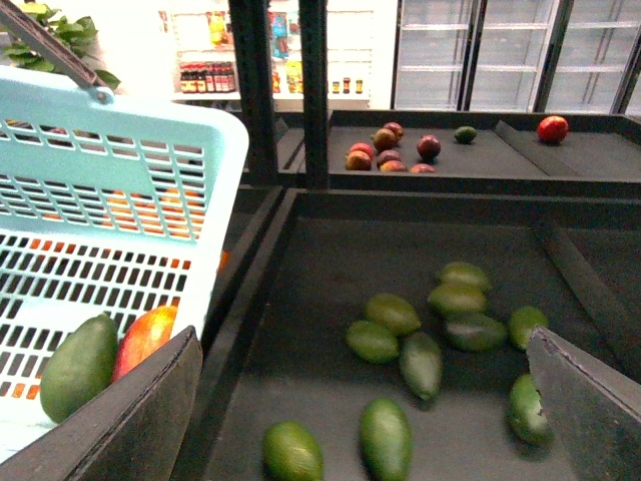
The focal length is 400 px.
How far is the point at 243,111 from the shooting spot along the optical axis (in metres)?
0.863

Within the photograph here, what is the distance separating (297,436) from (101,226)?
0.331m

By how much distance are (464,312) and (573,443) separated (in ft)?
1.956

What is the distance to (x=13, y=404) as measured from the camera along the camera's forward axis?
0.375 meters

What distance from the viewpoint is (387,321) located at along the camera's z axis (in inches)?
24.63

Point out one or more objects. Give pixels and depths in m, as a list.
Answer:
- dark shelf (321, 302): 0.686 m

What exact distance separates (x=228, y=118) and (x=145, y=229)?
8.11 inches

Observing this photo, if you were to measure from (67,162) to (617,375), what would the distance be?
0.432 metres

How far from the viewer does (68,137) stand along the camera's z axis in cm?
34.9

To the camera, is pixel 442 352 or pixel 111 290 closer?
pixel 111 290

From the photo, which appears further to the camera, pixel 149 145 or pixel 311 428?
pixel 311 428

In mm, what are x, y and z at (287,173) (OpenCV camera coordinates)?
(-77, -165, 923)

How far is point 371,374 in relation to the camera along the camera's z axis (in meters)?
0.573

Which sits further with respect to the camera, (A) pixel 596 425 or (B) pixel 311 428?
(B) pixel 311 428

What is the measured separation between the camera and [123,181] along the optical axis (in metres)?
0.388

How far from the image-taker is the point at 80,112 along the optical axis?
32.9cm

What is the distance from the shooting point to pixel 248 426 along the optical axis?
0.502 meters

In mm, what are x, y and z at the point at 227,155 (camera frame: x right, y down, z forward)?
(-72, -69, 307)
